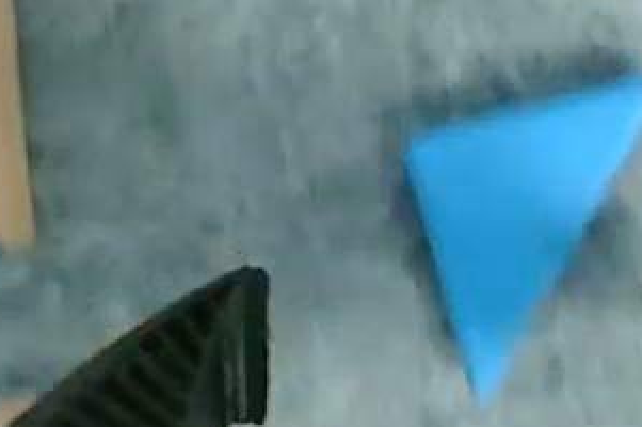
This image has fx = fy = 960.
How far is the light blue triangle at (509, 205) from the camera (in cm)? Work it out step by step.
Physical size ≈ 2.5 cm
Opposite edges: (407, 147), (577, 245)
Apparent size = √((577 - 407)² + (245 - 147)²) = 196 px
Depth = focal length × physical size / apparent size = 960 × 2.5 / 196 = 12.2 cm
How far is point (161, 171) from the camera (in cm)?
13.9
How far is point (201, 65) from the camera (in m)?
0.137
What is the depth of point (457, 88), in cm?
13.2
